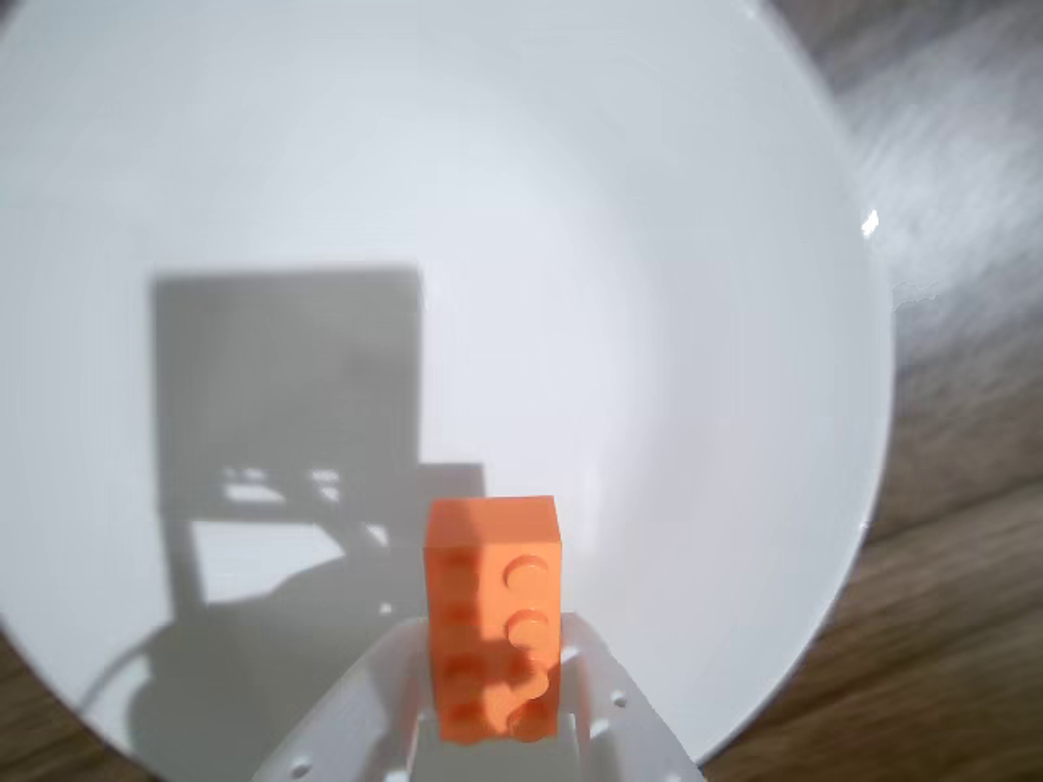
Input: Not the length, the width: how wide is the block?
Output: roughly 2.1 cm
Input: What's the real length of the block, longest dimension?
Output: That's around 4.0 cm.
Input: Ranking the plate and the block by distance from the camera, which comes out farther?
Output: I'd go with the plate.
